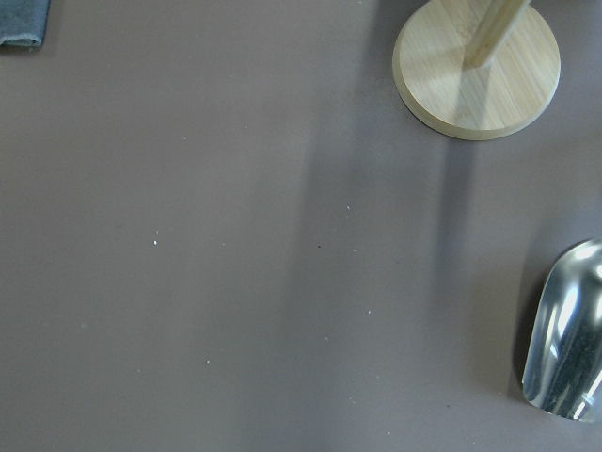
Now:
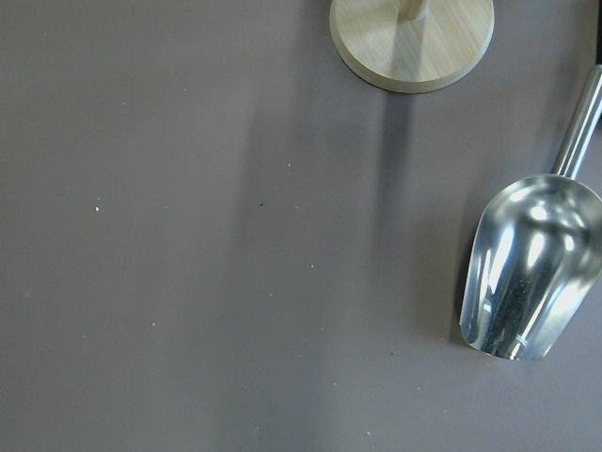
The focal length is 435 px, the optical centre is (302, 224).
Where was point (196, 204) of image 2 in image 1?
[253, 243]
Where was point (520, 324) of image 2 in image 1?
[584, 382]
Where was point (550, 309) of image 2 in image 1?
out of view
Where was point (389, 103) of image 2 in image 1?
[451, 149]
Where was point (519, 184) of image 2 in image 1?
[589, 242]
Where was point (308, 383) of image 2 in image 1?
[362, 432]
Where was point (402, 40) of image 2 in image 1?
[466, 87]
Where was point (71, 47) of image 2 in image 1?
[135, 79]
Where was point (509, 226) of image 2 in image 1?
[574, 281]
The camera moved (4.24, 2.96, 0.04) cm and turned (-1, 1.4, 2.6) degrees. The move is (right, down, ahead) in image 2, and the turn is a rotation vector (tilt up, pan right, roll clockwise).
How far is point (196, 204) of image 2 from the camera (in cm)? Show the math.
In image 1: (253, 243)
Lens distortion: small
Corrected for the turn = (253, 243) rotated by (1, -1.4, -2.6) degrees = (243, 238)
Disparity in x = 243 − 196 = 47 px
Pixels from centre = 243 − 302 = -59 px
Depth = (focal length × move right − pixels from centre × move ahead) / disparity = (435 × 4.24 − (-59) × 0.04) / 47 = (1844.4 − (-2.36)) / 47 = 1846.76 / 47 = 39.3 cm
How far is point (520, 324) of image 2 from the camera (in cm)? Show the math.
In image 1: (584, 382)
Lens distortion: small
Corrected for the turn = (584, 382) rotated by (1, -1.4, -2.6) degrees = (574, 359)
Disparity in x = 574 − 520 = 54 px
Pixels from centre = 574 − 302 = 272 px
Depth = (focal length × move right − pixels from centre × move ahead) / disparity = (435 × 4.24 − 272 × 0.04) / 54 = (1844.4 − 10.88) / 54 = 1833.52 / 54 = 34.0 cm
